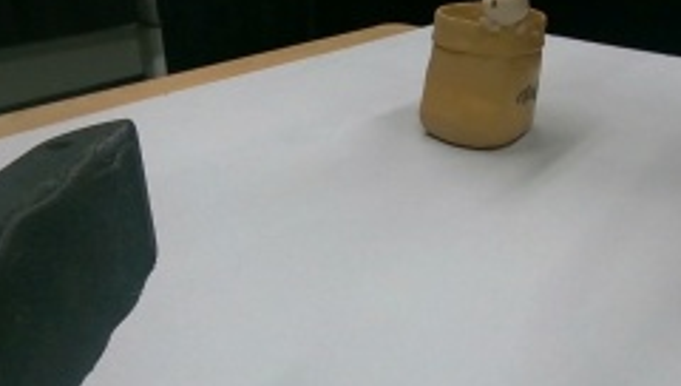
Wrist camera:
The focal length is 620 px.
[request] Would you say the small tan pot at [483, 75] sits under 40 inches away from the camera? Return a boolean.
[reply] True
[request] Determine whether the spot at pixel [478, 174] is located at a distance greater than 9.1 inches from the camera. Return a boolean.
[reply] True
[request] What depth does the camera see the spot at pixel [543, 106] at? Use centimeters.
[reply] I'd say 46.6 centimeters.
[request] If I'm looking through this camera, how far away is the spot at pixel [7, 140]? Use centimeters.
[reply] 40.5 centimeters from the camera.
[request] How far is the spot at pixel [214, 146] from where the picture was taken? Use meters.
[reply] Around 0.396 meters.
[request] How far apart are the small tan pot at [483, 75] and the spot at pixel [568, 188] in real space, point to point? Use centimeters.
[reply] 8.5 centimeters or so.
